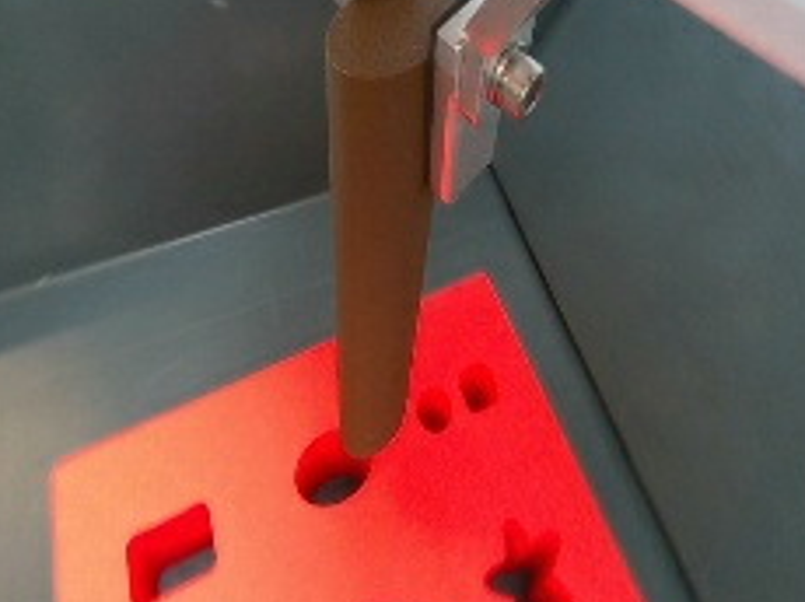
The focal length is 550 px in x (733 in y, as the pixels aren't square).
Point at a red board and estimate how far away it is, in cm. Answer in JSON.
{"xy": [481, 481], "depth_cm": 25.6}
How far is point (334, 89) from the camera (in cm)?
12.8
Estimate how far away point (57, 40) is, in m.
0.291
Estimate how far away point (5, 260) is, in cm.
33.3
